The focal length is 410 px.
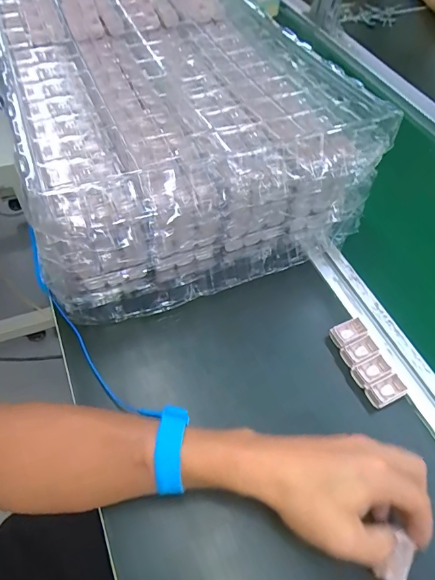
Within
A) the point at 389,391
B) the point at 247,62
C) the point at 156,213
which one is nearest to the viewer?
the point at 156,213

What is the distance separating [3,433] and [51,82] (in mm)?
405

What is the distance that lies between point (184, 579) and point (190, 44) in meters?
0.586

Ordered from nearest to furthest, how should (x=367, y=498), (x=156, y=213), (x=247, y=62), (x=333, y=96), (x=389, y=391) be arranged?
1. (x=367, y=498)
2. (x=156, y=213)
3. (x=389, y=391)
4. (x=333, y=96)
5. (x=247, y=62)

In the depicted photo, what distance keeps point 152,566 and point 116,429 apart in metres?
0.107

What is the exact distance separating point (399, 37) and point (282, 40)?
761mm

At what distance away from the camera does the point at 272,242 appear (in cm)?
46.3

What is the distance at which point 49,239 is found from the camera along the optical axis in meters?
0.333

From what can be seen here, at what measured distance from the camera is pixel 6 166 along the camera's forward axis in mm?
677

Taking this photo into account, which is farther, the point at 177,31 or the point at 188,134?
the point at 177,31

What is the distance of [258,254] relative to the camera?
0.463 meters

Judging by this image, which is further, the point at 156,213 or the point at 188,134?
the point at 188,134

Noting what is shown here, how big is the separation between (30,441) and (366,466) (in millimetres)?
240

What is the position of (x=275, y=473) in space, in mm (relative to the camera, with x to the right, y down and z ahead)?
(40, 128, 294)

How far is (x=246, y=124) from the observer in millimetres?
444

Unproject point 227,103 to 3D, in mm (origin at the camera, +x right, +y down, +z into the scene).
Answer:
(12, -212, 464)

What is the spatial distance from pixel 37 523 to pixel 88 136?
392mm

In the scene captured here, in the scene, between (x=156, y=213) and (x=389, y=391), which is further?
(x=389, y=391)

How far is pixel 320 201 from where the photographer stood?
0.439m

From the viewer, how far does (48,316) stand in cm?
109.9

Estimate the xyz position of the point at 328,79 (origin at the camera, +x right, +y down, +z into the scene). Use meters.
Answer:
(0.122, -0.231, 0.452)

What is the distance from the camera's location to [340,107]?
0.445 metres

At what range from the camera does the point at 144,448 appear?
1.011 ft
